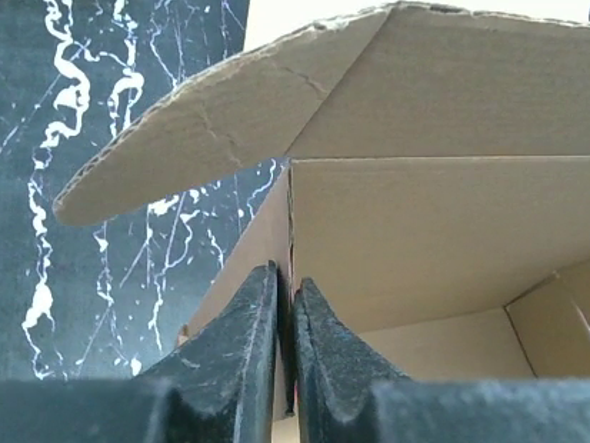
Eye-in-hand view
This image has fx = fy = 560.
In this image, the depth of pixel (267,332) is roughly 10 centimeters.
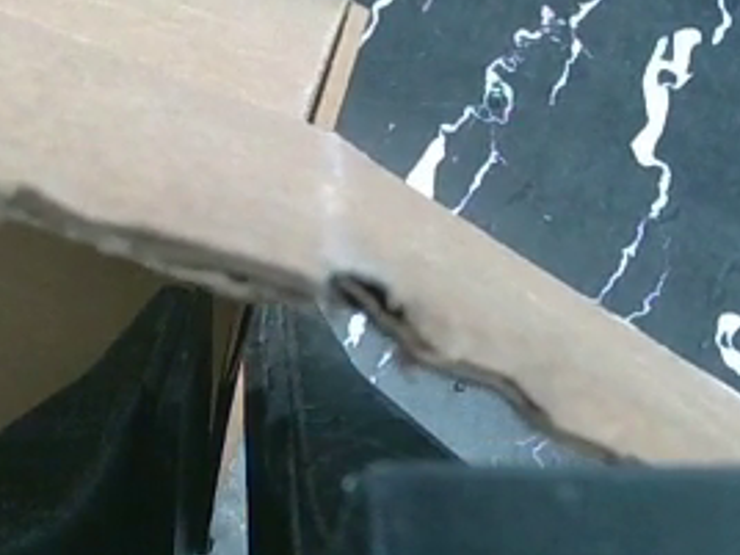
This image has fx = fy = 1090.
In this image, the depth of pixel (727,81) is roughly 35 centimeters.
